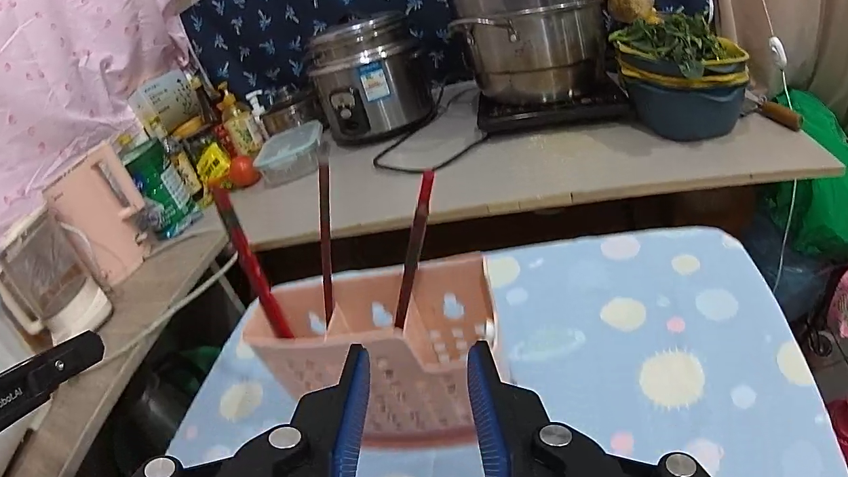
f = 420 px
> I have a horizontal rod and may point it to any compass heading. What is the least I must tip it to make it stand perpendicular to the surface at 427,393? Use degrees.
1 deg
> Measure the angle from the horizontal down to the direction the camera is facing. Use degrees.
31 deg
